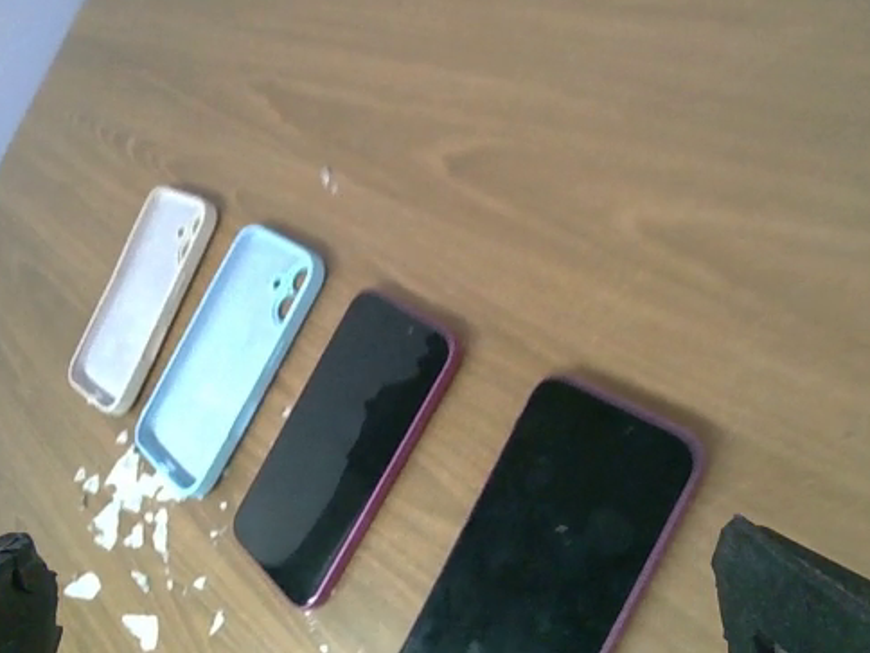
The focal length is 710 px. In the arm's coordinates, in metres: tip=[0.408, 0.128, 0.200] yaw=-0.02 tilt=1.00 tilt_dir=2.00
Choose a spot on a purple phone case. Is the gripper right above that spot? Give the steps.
Purple phone case: at (637, 411)
Where the gripper would land: (698, 600)
Gap right in the picture ~ -0.008 m
Gap up in the picture ~ 0.065 m
Picture right, in the arm's axes = (cos(yaw), sin(yaw)) = (cos(-0.02), sin(-0.02)) = (1.000, -0.020)
Picture up, in the arm's axes = (-sin(yaw), cos(yaw)) = (0.020, 1.000)
Move = gap right * picture right + gap up * picture up = -0.008 * (1.000, -0.020) + 0.065 * (0.020, 1.000) = (-0.007, 0.065) m
Target = tip + move = (0.408, 0.128) + (-0.007, 0.065) = (0.401, 0.193) m
Distance to move = sqrt((-0.007)**2 + 0.065**2) = 0.065 m
Lined up (within 0.02 m)? 0.065 >= 0.02, so no
